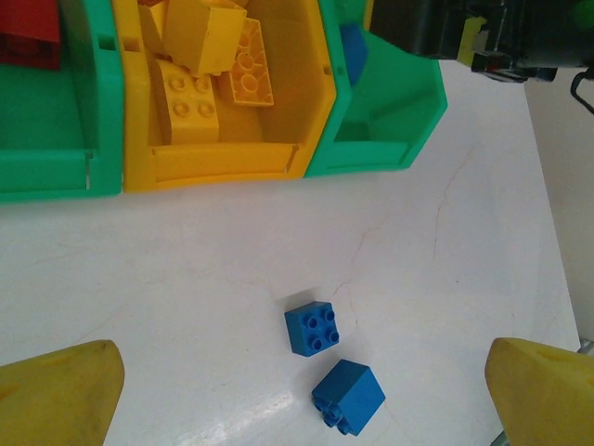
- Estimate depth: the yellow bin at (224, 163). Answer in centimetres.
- 21.8 cm
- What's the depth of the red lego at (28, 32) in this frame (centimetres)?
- 17.5 cm
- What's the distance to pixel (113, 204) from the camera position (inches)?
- 8.6 in
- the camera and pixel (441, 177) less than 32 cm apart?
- no
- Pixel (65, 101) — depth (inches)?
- 8.2 in
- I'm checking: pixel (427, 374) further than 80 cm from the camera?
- no
